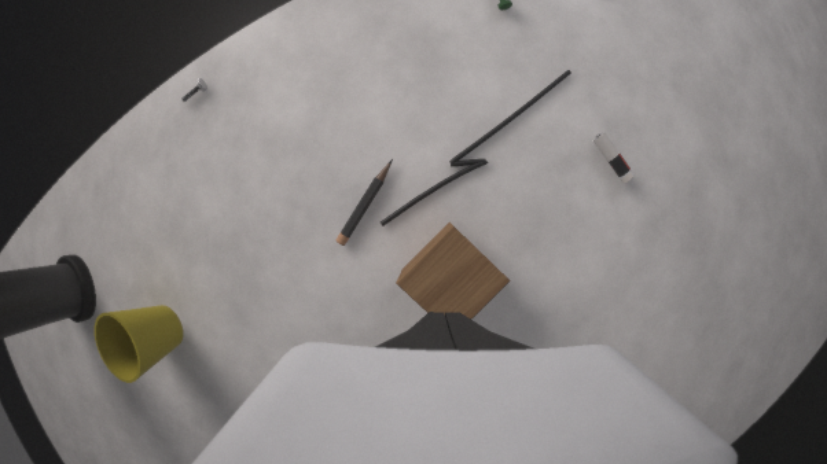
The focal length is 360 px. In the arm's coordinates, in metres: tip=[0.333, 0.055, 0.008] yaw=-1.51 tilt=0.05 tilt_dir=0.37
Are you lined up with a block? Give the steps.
Block: at (451, 276)
Going straight down, the gripper lands at: (439, 280)
Offset right in the image ~ 0.008 m
Offset up in the image ~ 0.003 m
Image right, in the arm's axes = (cos(yaw), sin(yaw)) = (cos(-1.51), sin(-1.51)) = (0.061, -0.998)
Image up, in the arm's axes = (-sin(yaw), cos(yaw)) = (0.998, 0.061)
Move = offset right * image right + offset up * image up = 0.008 * (0.061, -0.998) + 0.003 * (0.998, 0.061) = (0.003, -0.008) m
Goal = tip + move = (0.333, 0.055) + (0.003, -0.008) = (0.336, 0.047) m
Distance to move = sqrt(0.003**2 + (-0.008)**2) = 0.009 m
Lined up (within 0.02 m)? 0.009 < 0.02, so yes
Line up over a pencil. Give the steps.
Pencil: at (363, 206)
Going straight down, the gripper lands at: (439, 280)
Offset right in the image ~ -0.065 m
Offset up in the image ~ 0.049 m
Image right, in the arm's axes = (cos(yaw), sin(yaw)) = (cos(-1.51), sin(-1.51)) = (0.061, -0.998)
Image up, in the arm's axes = (-sin(yaw), cos(yaw)) = (0.998, 0.061)
Move = offset right * image right + offset up * image up = -0.065 * (0.061, -0.998) + 0.049 * (0.998, 0.061) = (0.045, 0.068) m
Goal = tip + move = (0.333, 0.055) + (0.045, 0.068) = (0.378, 0.123) m
Distance to move = sqrt(0.045**2 + 0.068**2) = 0.082 m
Lined up already (within 0.02 m)? 0.082 >= 0.02, so no
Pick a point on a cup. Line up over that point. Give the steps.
Cup: at (146, 334)
Going straight down, the gripper lands at: (439, 280)
Offset right in the image ~ -0.265 m
Offset up in the image ~ -0.081 m
Image right, in the arm's axes = (cos(yaw), sin(yaw)) = (cos(-1.51), sin(-1.51)) = (0.061, -0.998)
Image up, in the arm's axes = (-sin(yaw), cos(yaw)) = (0.998, 0.061)
Move = offset right * image right + offset up * image up = -0.265 * (0.061, -0.998) + (-0.081) * (0.998, 0.061) = (-0.097, 0.260) m
Goal = tip + move = (0.333, 0.055) + (-0.097, 0.260) = (0.236, 0.315) m
Distance to move = sqrt((-0.097)**2 + 0.260**2) = 0.278 m
Lined up already (within 0.02 m)? 0.278 >= 0.02, so no
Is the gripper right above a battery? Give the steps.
Battery: at (613, 157)
Going straight down, the gripper lands at: (439, 280)
Offset right in the image ~ 0.155 m
Offset up in the image ~ 0.100 m
Image right, in the arm's axes = (cos(yaw), sin(yaw)) = (cos(-1.51), sin(-1.51)) = (0.061, -0.998)
Image up, in the arm's axes = (-sin(yaw), cos(yaw)) = (0.998, 0.061)
Move = offset right * image right + offset up * image up = 0.155 * (0.061, -0.998) + 0.100 * (0.998, 0.061) = (0.109, -0.149) m
Goal = tip + move = (0.333, 0.055) + (0.109, -0.149) = (0.442, -0.094) m
Distance to move = sqrt(0.109**2 + (-0.149)**2) = 0.185 m
Lined up (within 0.02 m)? 0.185 >= 0.02, so no
